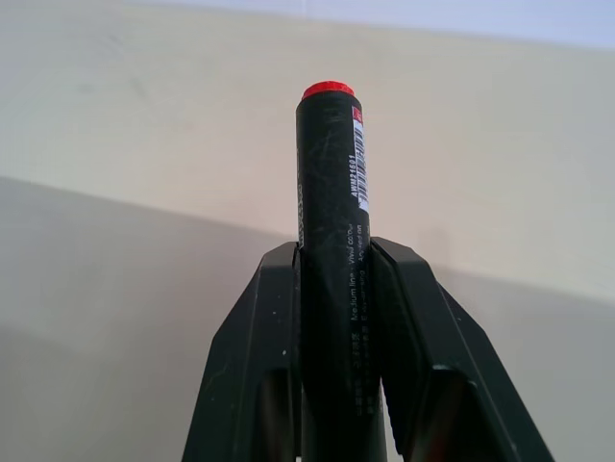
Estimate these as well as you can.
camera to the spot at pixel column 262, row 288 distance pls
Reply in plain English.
Around 68 millimetres.
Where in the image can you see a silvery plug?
I don't see any silvery plug in this image.
